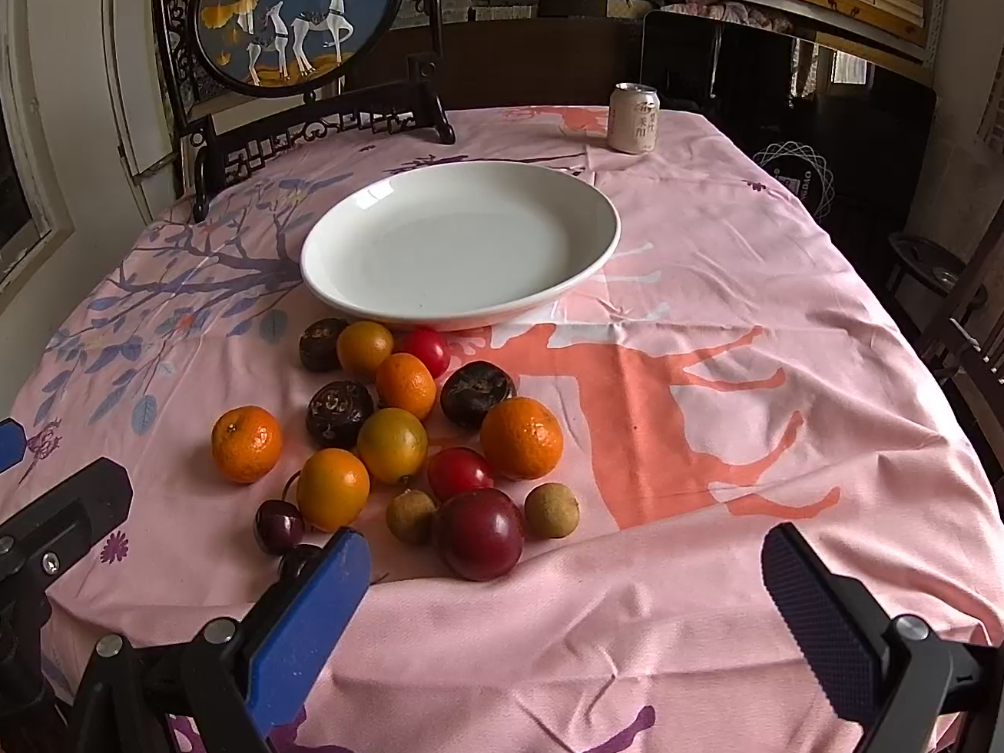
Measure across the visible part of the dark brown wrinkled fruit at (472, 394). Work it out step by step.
Real span ≈ 3.9 cm
Edge pixels: (448, 418), (499, 368)
Apparent span = √((499 − 448)² + (418 − 368)²) = 71 px
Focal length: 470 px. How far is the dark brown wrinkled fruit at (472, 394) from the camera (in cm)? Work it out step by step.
Depth = focal length × real span ÷ apparent span = 470 × 3.9 ÷ 71 = 25.8 cm
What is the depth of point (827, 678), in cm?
6.9
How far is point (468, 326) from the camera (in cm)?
28.7
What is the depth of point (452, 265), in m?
0.351
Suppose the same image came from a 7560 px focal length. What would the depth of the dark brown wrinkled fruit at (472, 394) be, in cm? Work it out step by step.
Depth = focal length × real span ÷ apparent span = 7560 × 3.9 ÷ 71 = 415.3 cm
